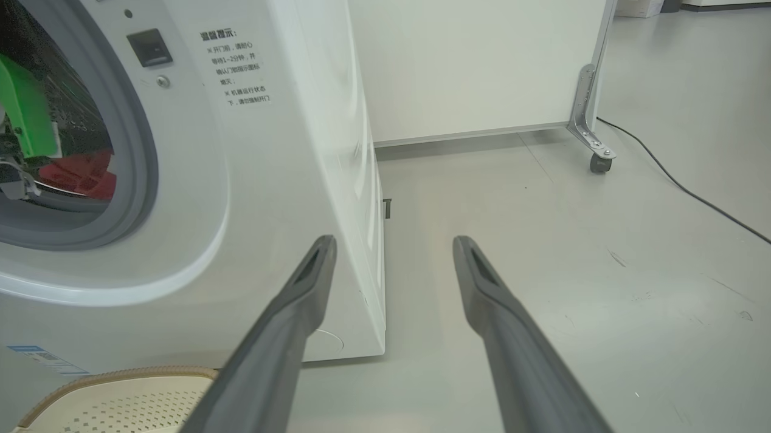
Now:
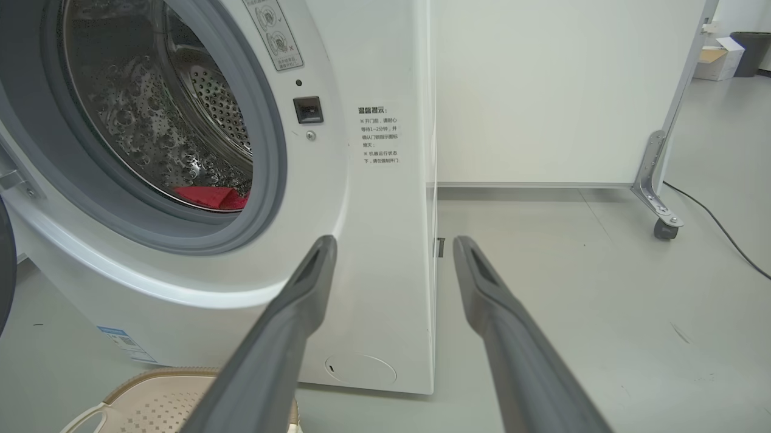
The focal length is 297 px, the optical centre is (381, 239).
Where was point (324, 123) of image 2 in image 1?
[174, 63]
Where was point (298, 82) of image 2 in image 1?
[127, 13]
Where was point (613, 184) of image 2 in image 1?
[550, 124]
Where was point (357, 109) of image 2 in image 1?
[199, 35]
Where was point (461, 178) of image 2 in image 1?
[400, 135]
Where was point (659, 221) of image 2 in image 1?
[594, 155]
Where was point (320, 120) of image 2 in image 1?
[167, 60]
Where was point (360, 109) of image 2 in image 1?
[203, 35]
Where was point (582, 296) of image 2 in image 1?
[525, 237]
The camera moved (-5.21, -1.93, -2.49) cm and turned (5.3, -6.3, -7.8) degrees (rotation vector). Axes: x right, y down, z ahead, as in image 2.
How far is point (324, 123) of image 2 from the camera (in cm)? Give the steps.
Match in image 1: (174, 63)
Lens distortion: small
Corrected for the turn = (174, 63) rotated by (-5.3, 6.3, 7.8) degrees = (248, 86)
Parallax in x = 248 - 324 = -76 px
Pixels from centre = 248 - 381 = -133 px
Depth = (focal length * move right - pixels from centre * move ahead) / parallax = (297 * (-5.21) - (-133) * (-2.49)) / (-76) = (-1547.37 - 331.17) / (-76) = -1878.54 / (-76) = 24.7 cm
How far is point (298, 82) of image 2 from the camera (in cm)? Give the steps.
Match in image 1: (127, 13)
Lens distortion: too large to triangulate
Estimated depth ~ 22.3 cm
